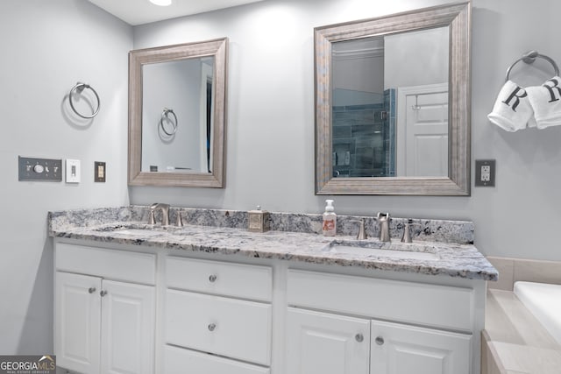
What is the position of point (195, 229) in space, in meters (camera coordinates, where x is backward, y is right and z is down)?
(-1.92, -0.50, 0.25)

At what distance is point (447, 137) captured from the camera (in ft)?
5.10

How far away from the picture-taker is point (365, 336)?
1.18 metres

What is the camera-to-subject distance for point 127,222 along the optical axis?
2.14m

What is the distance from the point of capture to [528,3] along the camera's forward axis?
4.78ft

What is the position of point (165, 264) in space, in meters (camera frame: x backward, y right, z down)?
(-1.51, -0.53, 0.36)

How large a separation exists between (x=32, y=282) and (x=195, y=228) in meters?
0.86

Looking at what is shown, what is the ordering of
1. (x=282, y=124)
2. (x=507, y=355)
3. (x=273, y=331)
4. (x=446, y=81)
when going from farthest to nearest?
(x=282, y=124)
(x=446, y=81)
(x=273, y=331)
(x=507, y=355)

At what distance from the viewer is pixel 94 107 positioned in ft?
6.60

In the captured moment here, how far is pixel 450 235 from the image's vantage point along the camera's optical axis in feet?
5.03

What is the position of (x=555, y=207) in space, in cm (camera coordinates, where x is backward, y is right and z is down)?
(-143, 120, 9)

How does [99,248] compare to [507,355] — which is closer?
[507,355]

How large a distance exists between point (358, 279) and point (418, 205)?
634mm

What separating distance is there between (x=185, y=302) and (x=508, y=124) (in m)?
1.60

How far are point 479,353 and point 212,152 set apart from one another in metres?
1.60

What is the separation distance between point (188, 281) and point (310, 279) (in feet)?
1.84

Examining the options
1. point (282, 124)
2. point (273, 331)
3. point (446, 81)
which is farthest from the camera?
point (282, 124)

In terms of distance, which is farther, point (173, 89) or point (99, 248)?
point (173, 89)

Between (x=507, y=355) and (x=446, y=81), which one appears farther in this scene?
(x=446, y=81)

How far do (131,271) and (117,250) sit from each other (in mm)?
136

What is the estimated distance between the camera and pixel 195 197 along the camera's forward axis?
6.83 feet

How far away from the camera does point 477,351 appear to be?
106 cm

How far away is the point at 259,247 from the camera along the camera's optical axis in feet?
4.53
